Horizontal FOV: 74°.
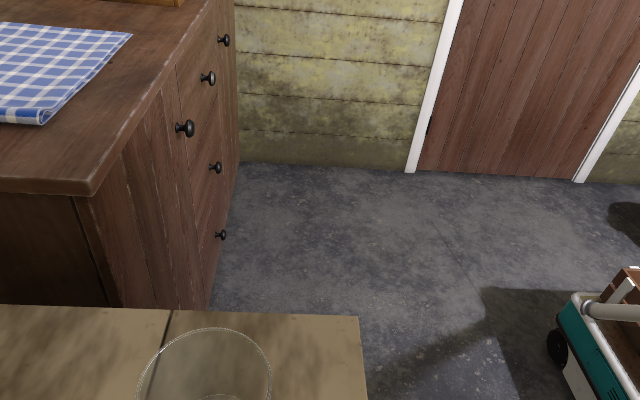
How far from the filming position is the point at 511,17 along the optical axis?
5.223ft

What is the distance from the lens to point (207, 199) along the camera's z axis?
114.2cm

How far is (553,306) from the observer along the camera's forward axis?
1.458 meters

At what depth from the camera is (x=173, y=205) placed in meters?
0.802

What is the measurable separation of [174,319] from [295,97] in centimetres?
147.4

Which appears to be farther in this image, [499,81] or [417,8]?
[499,81]

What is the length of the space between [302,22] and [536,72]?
3.188 ft

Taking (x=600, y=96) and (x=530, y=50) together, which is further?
(x=600, y=96)

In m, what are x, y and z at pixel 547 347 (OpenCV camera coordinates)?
(0.702, 0.455, 1.308)

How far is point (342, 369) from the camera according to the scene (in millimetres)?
371

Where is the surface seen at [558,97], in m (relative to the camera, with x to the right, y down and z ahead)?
(1.015, -0.436, 1.804)

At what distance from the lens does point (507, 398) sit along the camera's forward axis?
1.185m

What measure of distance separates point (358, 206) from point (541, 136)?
91.2 cm

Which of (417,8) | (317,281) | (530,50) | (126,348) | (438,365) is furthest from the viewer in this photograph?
(530,50)

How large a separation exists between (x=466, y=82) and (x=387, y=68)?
34.1 cm

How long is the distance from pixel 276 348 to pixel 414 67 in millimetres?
1533

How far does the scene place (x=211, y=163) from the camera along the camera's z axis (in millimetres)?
1173

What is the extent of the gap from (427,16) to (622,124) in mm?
1058

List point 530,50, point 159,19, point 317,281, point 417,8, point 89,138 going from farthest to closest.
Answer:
point 530,50 > point 417,8 > point 317,281 > point 159,19 > point 89,138

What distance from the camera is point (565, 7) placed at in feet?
5.163

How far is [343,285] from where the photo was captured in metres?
1.446

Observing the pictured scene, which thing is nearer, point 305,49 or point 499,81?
point 305,49

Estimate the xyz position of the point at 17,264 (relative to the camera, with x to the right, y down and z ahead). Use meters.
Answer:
(-0.369, 0.079, 0.517)
